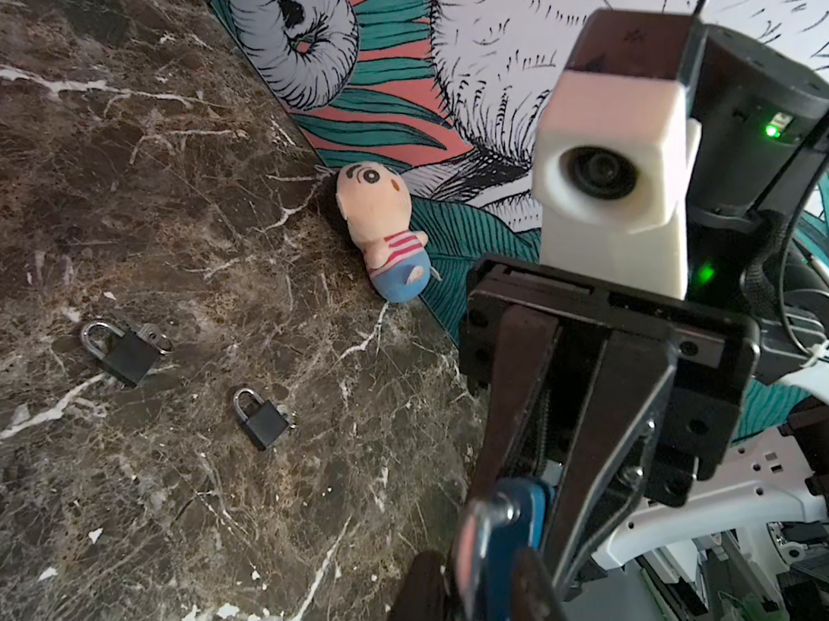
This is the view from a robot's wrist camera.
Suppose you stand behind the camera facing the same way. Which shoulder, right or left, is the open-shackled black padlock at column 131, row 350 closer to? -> left
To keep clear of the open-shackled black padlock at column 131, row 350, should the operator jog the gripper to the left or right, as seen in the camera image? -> right
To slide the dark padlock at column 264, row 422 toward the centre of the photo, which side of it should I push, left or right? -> left
